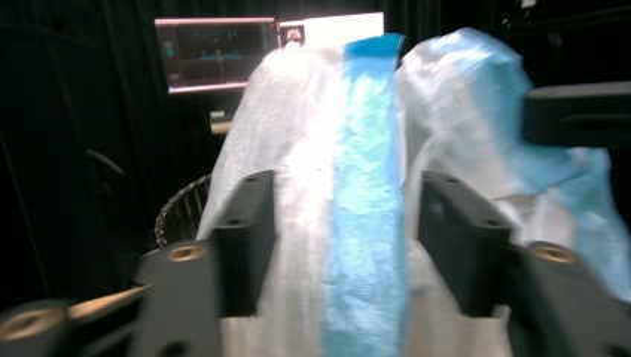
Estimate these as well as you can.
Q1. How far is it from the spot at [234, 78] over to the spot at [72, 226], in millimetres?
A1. 1017 millimetres.

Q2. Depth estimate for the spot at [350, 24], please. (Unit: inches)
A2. 70.7 inches.

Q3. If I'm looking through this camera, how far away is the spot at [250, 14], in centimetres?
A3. 188.5 centimetres.

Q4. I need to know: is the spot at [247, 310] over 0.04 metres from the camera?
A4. Yes.

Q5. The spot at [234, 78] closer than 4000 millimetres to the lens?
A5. Yes.

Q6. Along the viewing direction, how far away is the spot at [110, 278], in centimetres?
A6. 137.3 centimetres.

